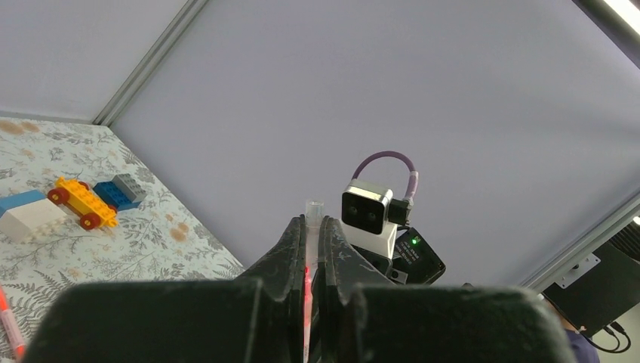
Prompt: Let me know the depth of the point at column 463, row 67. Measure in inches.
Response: Roughly 28.6 inches.

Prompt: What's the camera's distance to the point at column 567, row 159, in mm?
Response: About 715 millimeters from the camera.

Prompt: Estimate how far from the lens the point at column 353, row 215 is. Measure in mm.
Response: About 301 millimeters from the camera.

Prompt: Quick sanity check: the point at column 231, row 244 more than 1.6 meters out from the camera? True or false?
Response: false

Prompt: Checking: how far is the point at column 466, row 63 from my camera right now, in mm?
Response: 724 millimeters.

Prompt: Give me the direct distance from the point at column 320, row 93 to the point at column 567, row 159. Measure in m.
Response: The distance is about 0.579 meters.

